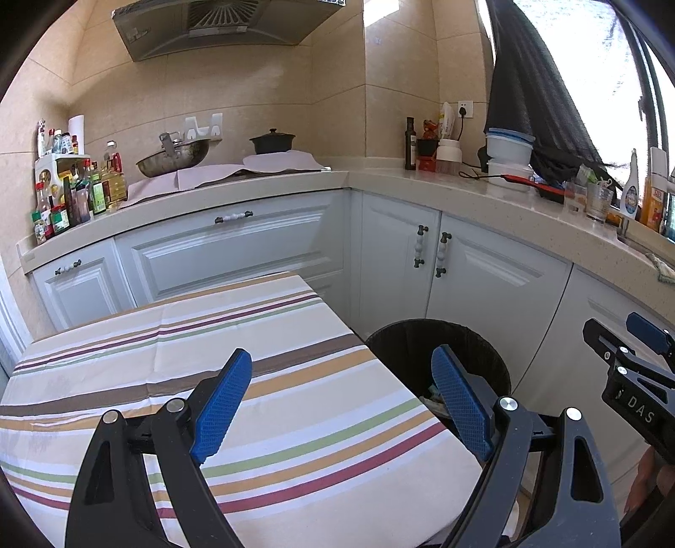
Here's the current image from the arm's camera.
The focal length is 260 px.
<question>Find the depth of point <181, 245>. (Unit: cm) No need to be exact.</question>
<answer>67 cm</answer>
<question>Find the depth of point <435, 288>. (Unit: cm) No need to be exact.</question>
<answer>67 cm</answer>
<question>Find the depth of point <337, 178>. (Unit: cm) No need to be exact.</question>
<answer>82 cm</answer>
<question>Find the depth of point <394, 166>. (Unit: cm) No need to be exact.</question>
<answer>100 cm</answer>
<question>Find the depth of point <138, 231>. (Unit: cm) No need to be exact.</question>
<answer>57 cm</answer>
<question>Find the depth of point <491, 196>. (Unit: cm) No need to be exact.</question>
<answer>45 cm</answer>
